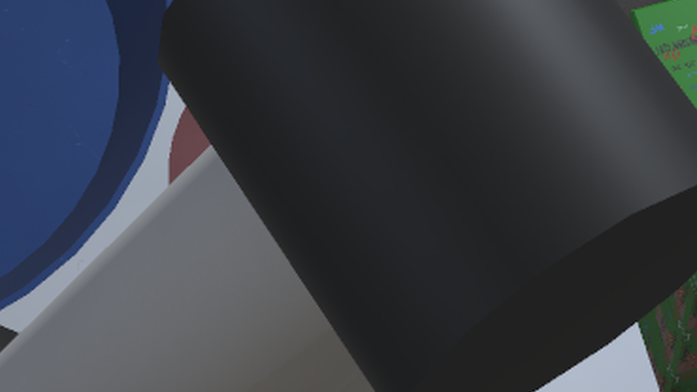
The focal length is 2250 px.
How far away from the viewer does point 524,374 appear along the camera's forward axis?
1.055 ft

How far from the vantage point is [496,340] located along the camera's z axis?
29.6 cm

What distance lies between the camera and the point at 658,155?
289 mm

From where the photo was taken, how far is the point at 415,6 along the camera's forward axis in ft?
0.965

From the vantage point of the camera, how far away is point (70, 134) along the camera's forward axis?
0.853 meters

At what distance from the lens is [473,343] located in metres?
0.291
